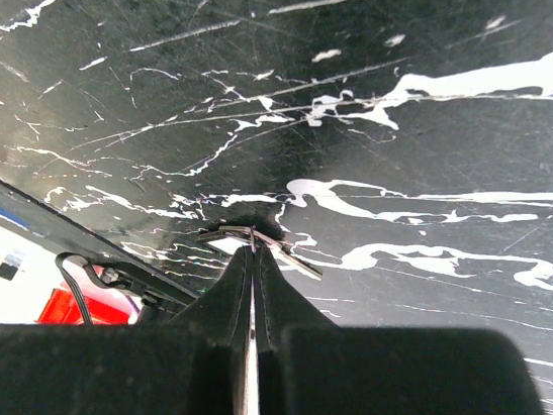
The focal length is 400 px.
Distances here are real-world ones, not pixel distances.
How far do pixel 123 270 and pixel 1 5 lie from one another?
0.29m

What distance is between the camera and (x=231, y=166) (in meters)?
0.12

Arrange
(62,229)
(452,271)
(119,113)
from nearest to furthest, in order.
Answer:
(119,113) → (452,271) → (62,229)

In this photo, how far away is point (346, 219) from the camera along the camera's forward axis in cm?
12.4

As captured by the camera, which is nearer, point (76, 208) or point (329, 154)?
point (329, 154)

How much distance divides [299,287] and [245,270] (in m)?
0.10

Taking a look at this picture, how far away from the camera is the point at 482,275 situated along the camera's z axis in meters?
0.13

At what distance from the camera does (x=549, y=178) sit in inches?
3.17

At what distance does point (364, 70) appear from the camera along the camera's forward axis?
0.228 ft

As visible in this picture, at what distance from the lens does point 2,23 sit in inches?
3.40

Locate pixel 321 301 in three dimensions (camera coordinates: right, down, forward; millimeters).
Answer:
(25, 52, 223)

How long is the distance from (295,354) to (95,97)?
9.6 cm

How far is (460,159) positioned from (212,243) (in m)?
0.12

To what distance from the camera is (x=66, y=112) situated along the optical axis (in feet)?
0.38

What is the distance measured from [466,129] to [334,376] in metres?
0.06

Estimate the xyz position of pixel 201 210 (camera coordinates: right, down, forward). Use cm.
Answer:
(-2.9, 0.1, 15.4)

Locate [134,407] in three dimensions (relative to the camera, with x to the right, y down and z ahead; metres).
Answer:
(-0.010, 0.015, 0.029)

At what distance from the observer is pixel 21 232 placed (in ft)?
1.06

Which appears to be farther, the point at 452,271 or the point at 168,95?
the point at 452,271

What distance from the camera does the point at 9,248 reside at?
0.47 m

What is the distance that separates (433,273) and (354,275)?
1.37 inches

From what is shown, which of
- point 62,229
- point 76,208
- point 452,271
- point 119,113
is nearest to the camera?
point 119,113

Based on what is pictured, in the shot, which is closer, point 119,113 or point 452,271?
point 119,113
